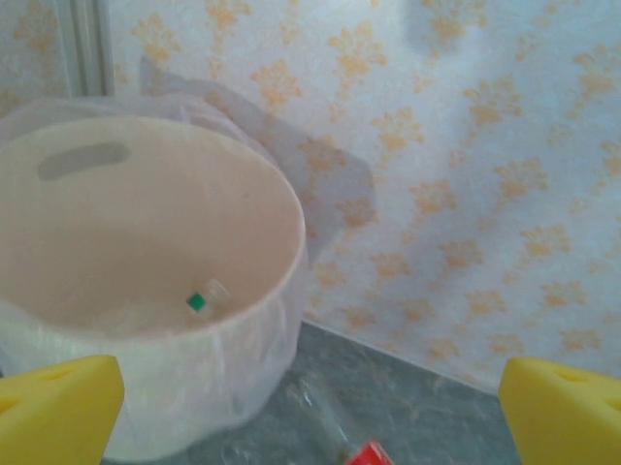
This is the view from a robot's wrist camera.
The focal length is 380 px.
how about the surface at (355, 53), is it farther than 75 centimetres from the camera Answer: Nope.
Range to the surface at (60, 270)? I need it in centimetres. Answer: ~41.0 centimetres.
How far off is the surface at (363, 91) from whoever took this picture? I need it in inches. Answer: ~15.7 inches.
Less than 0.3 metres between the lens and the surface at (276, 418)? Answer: Nope.
